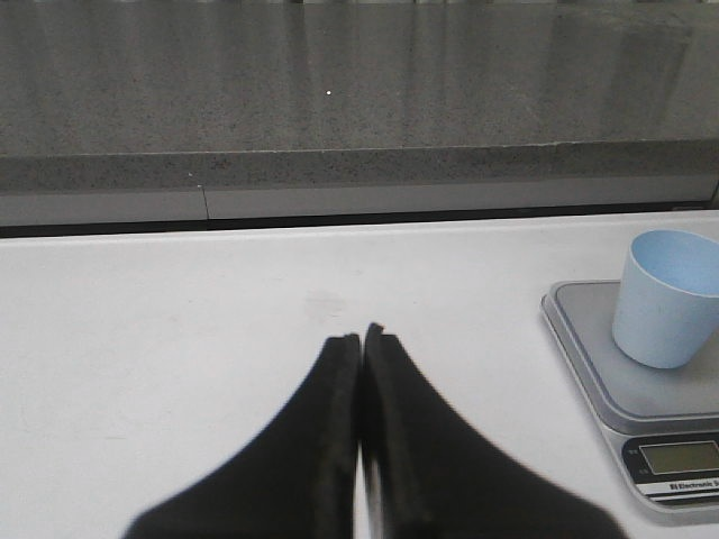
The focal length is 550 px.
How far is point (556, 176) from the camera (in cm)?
60.8
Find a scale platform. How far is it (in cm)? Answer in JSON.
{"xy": [655, 414], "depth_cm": 37.8}
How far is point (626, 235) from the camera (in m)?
0.61
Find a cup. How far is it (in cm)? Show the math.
Pixel: (667, 305)
Endpoints: (657, 366), (684, 232)
Size in pixels = √((684 - 657)² + (366 - 232)²) = 137 px
Physical size ≈ 10.0 cm
Distance = focal length · physical size / size in pixels = 550 · 10.0 / 137 = 40.1 cm
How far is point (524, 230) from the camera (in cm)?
61.7
